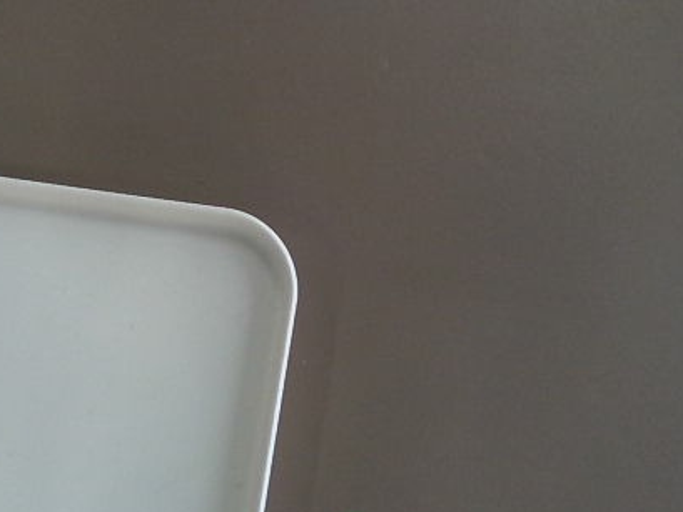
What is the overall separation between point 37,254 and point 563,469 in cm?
23.8

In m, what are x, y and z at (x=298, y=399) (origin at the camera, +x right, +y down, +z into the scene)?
(-0.018, 0.060, 0.322)

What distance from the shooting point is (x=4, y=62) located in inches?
13.62

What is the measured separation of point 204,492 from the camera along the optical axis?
318 mm

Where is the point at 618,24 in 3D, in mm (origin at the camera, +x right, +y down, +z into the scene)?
(116, -98, 335)

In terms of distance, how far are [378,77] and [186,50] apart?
3.44 inches

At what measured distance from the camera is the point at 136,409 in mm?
323

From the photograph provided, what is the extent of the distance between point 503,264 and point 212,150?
0.437ft

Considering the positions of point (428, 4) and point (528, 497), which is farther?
point (428, 4)

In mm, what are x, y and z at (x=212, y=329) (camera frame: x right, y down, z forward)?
(-55, 31, 326)

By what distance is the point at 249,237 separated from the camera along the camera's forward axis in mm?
327

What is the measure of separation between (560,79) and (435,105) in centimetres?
5.3

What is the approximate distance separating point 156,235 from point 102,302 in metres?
0.037

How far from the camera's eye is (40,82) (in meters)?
0.344

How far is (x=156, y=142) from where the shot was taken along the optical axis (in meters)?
0.338

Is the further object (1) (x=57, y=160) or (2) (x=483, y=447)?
(1) (x=57, y=160)

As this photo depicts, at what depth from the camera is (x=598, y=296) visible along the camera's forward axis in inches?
12.69

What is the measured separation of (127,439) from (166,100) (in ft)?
0.490

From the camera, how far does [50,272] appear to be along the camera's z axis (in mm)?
332

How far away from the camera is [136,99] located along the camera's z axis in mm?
341

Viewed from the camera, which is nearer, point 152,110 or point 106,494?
point 106,494
